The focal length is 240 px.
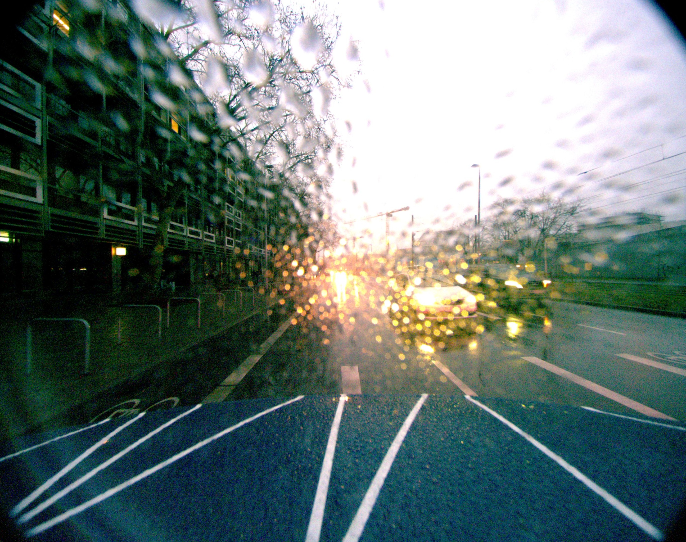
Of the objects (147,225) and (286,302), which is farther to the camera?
(147,225)

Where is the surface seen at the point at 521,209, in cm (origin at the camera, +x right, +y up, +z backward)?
(3945, 1431, -5358)

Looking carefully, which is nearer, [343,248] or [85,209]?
[85,209]

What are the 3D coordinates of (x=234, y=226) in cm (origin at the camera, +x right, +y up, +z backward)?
(-1379, 597, -3026)

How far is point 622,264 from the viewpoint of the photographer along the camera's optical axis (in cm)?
3556

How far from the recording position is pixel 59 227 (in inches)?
434

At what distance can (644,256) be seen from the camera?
108ft

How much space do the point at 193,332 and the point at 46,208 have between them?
10.3m

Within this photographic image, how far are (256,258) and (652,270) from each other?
188ft

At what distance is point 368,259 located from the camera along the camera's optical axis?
70459mm

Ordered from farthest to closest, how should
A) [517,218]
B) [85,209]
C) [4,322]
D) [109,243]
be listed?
[517,218], [109,243], [85,209], [4,322]

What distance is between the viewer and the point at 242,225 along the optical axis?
32.7 metres

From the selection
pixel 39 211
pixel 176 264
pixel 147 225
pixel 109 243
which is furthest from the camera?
pixel 176 264

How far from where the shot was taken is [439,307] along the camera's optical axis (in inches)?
268

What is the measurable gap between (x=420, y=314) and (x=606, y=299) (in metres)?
9.97

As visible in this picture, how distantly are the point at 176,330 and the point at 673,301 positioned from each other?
58.6 feet

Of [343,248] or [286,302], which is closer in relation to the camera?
[286,302]

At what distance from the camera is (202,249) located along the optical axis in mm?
22861

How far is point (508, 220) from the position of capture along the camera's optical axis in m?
54.8

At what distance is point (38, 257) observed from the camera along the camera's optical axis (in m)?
14.0

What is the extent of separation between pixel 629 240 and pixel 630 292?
3413 cm

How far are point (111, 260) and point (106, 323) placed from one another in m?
10.4

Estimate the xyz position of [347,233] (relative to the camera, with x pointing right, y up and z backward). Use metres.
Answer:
(0.81, 10.40, -63.10)
